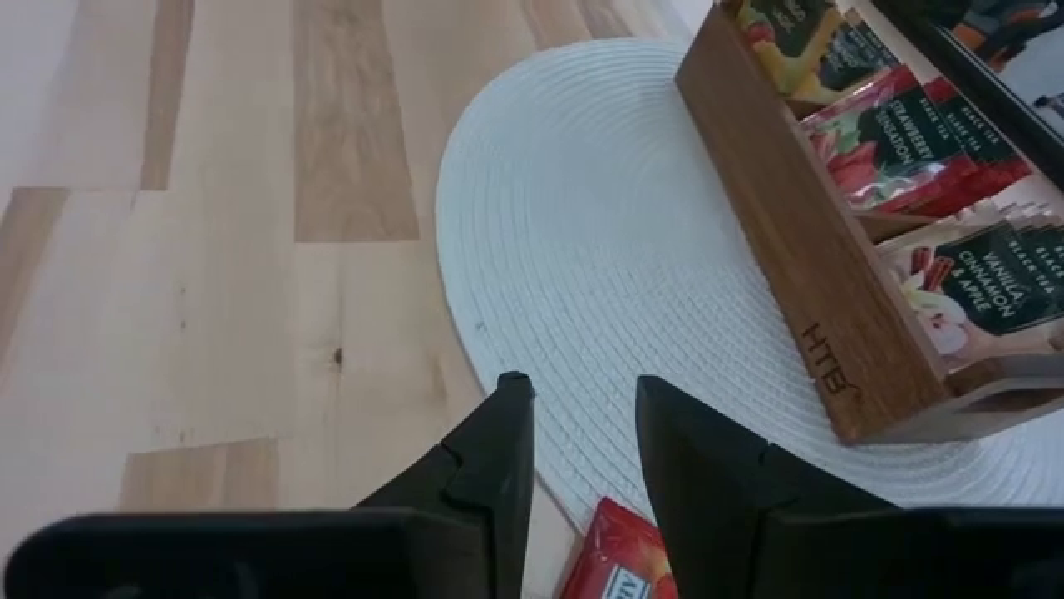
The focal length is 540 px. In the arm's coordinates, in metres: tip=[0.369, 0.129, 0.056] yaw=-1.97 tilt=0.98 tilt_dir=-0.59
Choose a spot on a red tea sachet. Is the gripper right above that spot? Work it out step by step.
Red tea sachet: pixel (619, 558)
Where the gripper would land: (506, 485)
Offset right in the image ~ 0.031 m
Offset up in the image ~ -0.019 m
Image right, in the arm's axes = (cos(yaw), sin(yaw)) = (cos(-1.97), sin(-1.97)) = (-0.389, -0.921)
Image up, in the arm's axes = (-sin(yaw), cos(yaw)) = (0.921, -0.389)
Move = offset right * image right + offset up * image up = 0.031 * (-0.389, -0.921) + (-0.019) * (0.921, -0.389) = (-0.030, -0.021) m
Target = tip + move = (0.369, 0.129) + (-0.030, -0.021) = (0.339, 0.108) m
Distance to move = sqrt((-0.030)**2 + (-0.021)**2) = 0.037 m
Lined up (within 0.02 m)? 0.037 >= 0.02, so no
